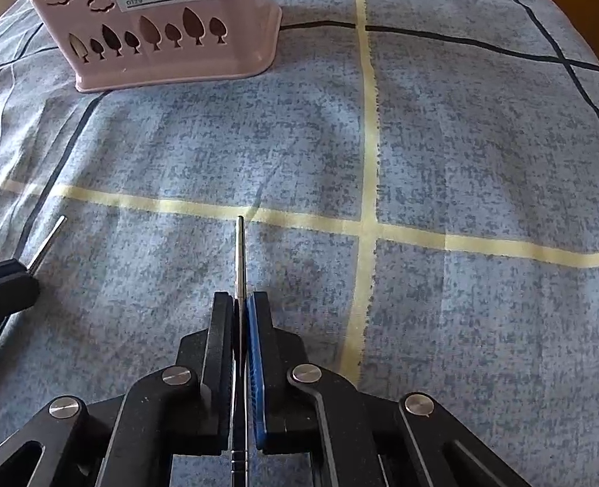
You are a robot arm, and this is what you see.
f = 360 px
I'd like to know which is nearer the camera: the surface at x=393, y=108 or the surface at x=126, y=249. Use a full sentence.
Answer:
Measured from the camera, the closer of the surface at x=393, y=108 and the surface at x=126, y=249 is the surface at x=126, y=249.
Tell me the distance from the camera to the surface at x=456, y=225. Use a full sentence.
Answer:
From where the picture was taken, the surface at x=456, y=225 is about 5.5 in away.
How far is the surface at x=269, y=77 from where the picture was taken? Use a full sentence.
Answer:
Measured from the camera, the surface at x=269, y=77 is 7.4 in away.
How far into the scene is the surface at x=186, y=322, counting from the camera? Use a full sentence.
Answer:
The depth at the surface at x=186, y=322 is 5.1 in.
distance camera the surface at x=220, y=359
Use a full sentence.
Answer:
Measured from the camera, the surface at x=220, y=359 is 3.4 in away.
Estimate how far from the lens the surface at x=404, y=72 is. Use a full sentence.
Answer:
Along the camera's viewing axis, the surface at x=404, y=72 is 7.3 in out.
